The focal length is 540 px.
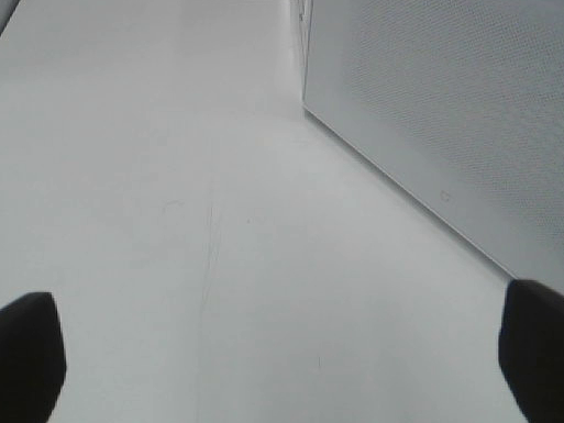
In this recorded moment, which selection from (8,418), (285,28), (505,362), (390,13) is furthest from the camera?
(285,28)

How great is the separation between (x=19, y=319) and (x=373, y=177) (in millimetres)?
414

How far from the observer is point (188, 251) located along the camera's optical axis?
0.436 m

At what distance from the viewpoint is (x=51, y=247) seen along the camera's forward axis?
0.435m

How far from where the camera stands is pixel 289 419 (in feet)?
1.156

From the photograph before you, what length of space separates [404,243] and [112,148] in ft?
0.915

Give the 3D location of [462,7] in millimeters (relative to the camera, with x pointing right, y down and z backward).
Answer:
(115, -131, -344)

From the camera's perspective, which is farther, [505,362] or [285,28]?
[285,28]

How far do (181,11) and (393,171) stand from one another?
360 millimetres

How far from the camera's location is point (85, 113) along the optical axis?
0.540m

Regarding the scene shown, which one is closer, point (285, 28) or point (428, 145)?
point (428, 145)

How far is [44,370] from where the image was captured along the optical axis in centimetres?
11.3

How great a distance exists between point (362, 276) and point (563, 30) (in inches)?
8.54

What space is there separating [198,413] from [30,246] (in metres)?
0.195

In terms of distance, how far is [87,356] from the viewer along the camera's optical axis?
377 mm

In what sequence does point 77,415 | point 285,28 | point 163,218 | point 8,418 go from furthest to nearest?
point 285,28, point 163,218, point 77,415, point 8,418

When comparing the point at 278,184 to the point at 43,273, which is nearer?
the point at 43,273

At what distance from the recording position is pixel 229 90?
56.9cm

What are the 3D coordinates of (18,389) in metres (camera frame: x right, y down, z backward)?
(-0.049, 0.033, -0.104)

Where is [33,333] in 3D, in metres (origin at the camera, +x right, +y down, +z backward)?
(-0.049, 0.024, -0.108)

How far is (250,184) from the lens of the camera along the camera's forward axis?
0.483m

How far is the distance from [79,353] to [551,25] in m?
0.360

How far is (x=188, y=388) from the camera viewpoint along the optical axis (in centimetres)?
36.4
